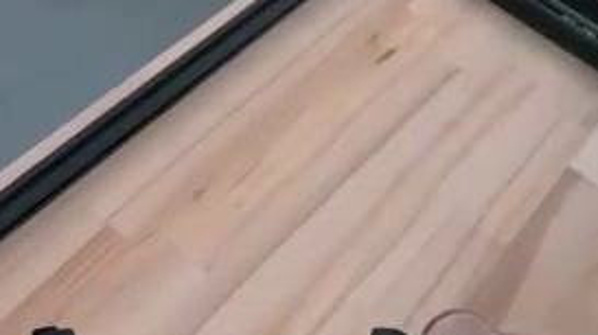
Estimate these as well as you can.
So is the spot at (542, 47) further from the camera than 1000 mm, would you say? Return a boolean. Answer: False
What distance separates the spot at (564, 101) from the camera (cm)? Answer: 64.8 cm
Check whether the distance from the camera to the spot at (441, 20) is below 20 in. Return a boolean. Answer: False
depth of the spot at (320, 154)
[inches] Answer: 21.4 in
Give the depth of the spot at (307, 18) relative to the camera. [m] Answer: 0.625 m
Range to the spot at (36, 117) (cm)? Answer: 149.7 cm
